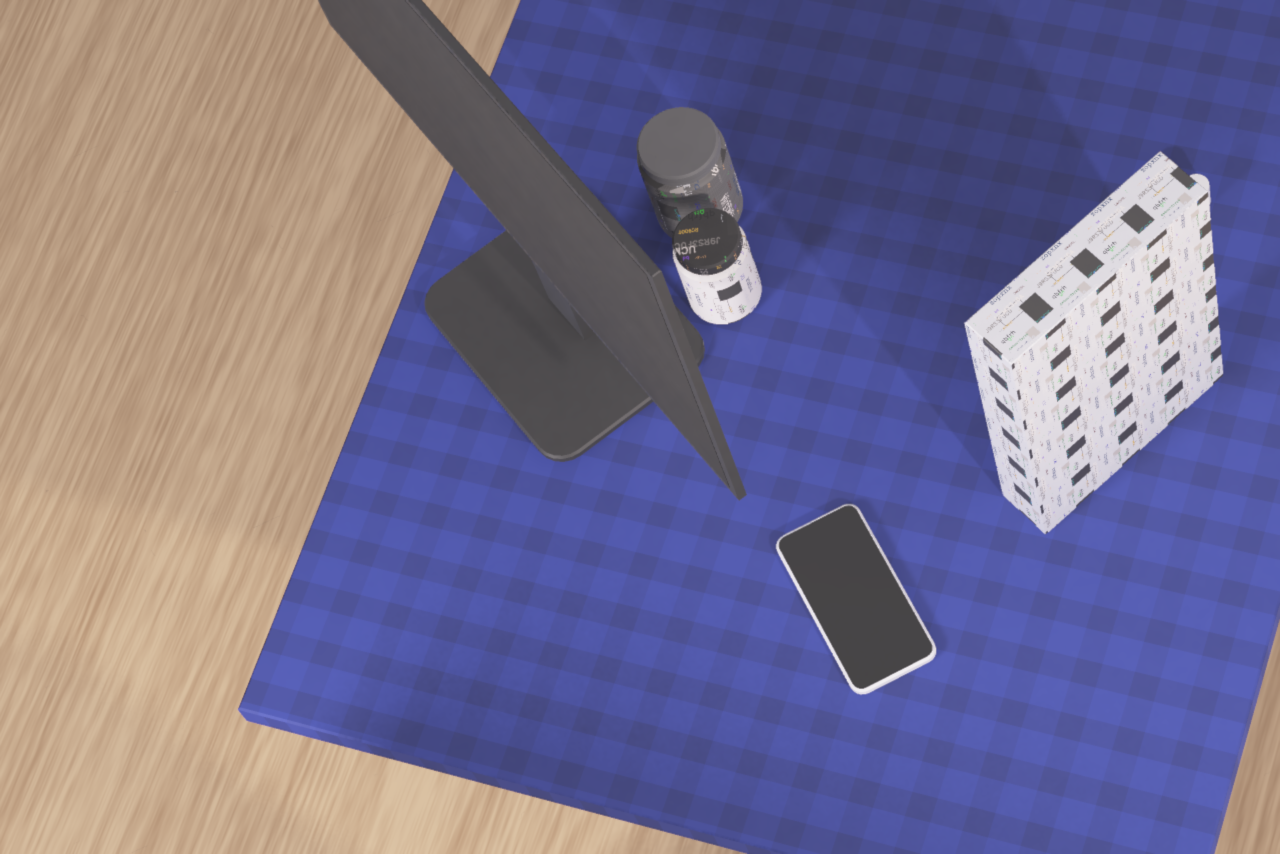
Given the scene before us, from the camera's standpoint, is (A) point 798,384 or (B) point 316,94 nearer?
(A) point 798,384

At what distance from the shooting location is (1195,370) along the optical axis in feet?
9.051

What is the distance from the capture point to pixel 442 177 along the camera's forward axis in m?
3.901

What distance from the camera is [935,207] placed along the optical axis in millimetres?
2929

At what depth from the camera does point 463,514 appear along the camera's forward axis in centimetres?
288.5

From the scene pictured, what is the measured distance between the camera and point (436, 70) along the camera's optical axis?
2592 millimetres

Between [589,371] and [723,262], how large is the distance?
0.165 meters

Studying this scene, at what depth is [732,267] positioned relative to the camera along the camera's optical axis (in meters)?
2.842

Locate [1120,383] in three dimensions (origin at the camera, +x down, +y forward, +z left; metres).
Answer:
(-0.034, 2.670, -0.376)

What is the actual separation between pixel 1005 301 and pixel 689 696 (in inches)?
18.04

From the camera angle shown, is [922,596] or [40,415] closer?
[922,596]

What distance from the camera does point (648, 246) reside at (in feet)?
9.729

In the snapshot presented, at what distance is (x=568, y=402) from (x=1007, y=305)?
50.5 centimetres

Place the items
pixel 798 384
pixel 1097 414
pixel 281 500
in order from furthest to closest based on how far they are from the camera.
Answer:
pixel 281 500 → pixel 798 384 → pixel 1097 414

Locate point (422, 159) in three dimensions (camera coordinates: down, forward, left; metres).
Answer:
(-0.307, 3.917, 0.250)

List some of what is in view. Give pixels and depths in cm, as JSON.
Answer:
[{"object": "phone", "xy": [856, 599], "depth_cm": 277.3}, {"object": "jar", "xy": [686, 166], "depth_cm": 285.7}]

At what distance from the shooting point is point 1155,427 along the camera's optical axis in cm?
278.2

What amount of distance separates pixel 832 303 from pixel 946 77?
0.782 feet
